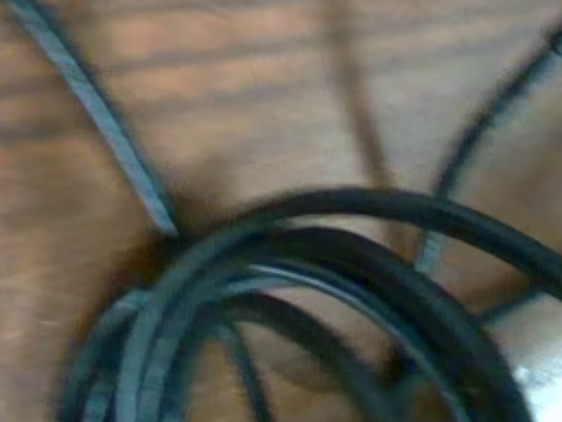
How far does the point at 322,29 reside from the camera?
0.179 meters

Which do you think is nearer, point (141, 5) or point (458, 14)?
point (141, 5)

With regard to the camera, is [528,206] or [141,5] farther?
[528,206]

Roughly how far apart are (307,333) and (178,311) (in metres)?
0.029

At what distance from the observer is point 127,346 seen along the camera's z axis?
0.158m

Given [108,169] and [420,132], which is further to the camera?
[420,132]

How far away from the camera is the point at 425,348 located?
149mm

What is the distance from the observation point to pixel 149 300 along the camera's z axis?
0.512ft

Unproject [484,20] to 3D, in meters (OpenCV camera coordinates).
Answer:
(0.055, -0.052, 0.192)

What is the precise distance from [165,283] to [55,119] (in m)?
0.043

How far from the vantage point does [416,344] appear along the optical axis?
150mm

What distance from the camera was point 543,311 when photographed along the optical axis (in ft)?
0.709

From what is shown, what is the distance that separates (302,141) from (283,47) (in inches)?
0.90

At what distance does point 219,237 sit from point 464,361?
0.192 ft

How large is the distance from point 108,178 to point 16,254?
2.6cm

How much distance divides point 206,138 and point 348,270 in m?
0.048

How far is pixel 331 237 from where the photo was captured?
0.508ft

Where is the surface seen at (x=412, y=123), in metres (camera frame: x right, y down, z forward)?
(0.036, -0.023, 0.190)

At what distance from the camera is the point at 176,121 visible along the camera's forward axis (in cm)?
17.2

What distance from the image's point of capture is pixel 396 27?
18.4cm

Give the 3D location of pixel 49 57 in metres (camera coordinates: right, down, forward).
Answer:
(-0.048, -0.032, 0.162)
